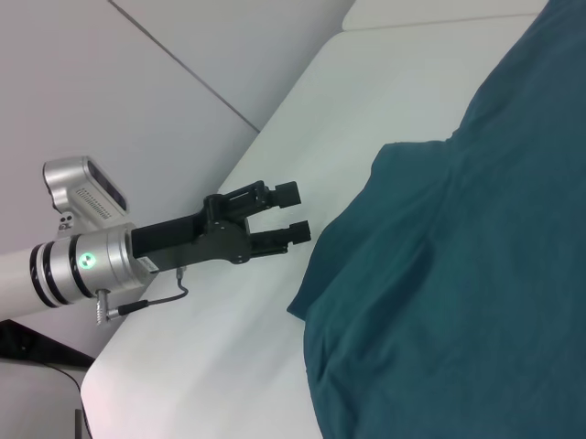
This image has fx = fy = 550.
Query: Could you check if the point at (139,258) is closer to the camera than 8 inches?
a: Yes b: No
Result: b
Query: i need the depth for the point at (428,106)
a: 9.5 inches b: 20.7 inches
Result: b
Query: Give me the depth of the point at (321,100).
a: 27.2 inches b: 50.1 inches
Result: a
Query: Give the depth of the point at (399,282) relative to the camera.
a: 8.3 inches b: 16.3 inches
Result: b
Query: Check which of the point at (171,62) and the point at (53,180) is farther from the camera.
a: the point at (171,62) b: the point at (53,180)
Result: a
